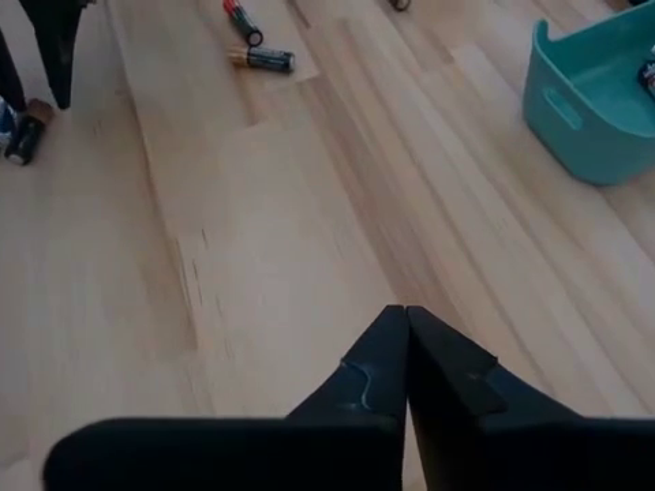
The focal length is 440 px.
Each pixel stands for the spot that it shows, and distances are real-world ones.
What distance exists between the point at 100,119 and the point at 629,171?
351 mm

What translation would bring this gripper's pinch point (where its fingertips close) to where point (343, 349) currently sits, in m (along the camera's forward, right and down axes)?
(0.129, -0.009, 0.036)

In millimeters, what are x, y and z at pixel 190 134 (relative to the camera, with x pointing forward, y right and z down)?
(315, -95, -77)

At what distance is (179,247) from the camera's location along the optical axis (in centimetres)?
27.5

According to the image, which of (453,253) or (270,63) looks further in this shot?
(270,63)

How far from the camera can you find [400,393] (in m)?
0.063

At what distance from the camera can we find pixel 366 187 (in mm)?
281

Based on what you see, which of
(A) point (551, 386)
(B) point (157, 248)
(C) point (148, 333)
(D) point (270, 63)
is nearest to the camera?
(A) point (551, 386)

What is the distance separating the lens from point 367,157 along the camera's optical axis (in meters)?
0.291

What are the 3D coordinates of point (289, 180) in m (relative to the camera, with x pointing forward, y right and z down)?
(0.289, -0.024, -0.042)

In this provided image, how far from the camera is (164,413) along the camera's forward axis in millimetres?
232

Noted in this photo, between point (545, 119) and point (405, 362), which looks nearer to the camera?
point (405, 362)

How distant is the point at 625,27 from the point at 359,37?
185 millimetres

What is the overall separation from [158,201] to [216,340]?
0.104 meters

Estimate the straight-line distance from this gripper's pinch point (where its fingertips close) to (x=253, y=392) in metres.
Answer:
0.148

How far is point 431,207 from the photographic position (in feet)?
0.883

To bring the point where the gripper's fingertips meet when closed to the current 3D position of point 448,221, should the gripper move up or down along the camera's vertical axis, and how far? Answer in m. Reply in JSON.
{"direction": "up", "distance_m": 0.034}

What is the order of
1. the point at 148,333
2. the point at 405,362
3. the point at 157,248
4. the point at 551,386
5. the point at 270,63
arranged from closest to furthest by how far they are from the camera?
the point at 405,362
the point at 551,386
the point at 148,333
the point at 157,248
the point at 270,63

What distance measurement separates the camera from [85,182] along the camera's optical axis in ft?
1.003

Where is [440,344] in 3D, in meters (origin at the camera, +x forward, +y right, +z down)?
(0.080, 0.021, 0.018)

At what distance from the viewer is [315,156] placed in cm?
29.6

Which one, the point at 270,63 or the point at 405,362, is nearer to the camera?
the point at 405,362

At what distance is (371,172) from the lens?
0.286 m

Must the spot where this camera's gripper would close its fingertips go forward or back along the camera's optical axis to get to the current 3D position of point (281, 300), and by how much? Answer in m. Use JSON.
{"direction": "forward", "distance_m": 0.145}

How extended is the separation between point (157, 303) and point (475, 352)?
0.222 m

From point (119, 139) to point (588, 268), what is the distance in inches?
12.43

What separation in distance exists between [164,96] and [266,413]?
24.0 centimetres
